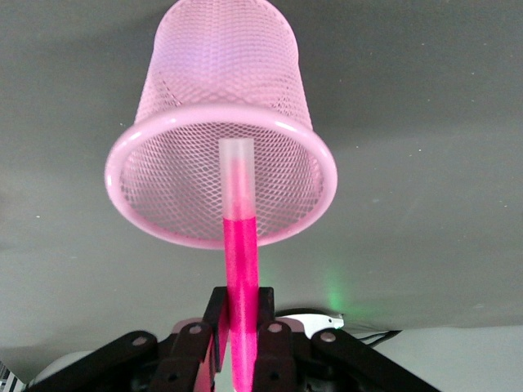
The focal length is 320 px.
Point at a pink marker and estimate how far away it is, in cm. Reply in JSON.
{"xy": [237, 151], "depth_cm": 12.5}
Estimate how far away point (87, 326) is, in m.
0.603
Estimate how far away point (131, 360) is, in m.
0.101
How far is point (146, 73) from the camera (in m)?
0.186
